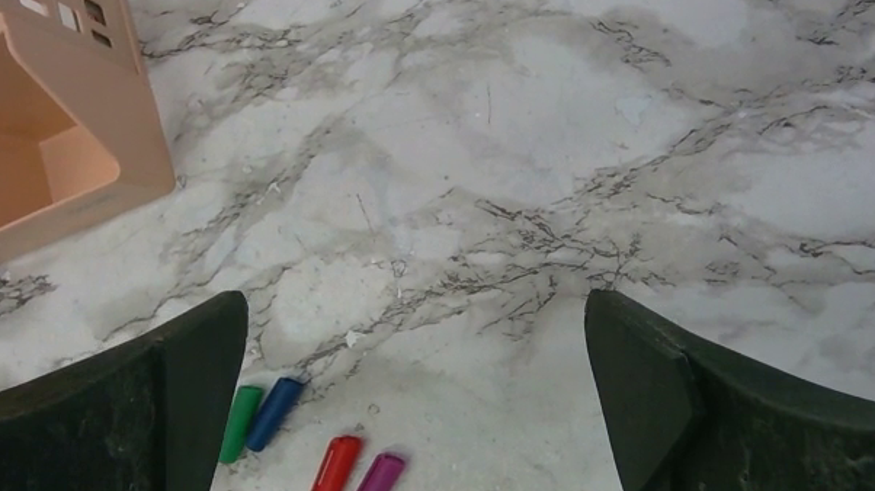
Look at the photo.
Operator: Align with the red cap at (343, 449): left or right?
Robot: Left
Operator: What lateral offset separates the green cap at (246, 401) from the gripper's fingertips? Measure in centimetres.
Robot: 9.3 cm to the left
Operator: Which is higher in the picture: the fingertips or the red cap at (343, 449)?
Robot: The fingertips
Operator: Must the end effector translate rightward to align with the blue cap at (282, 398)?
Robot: No
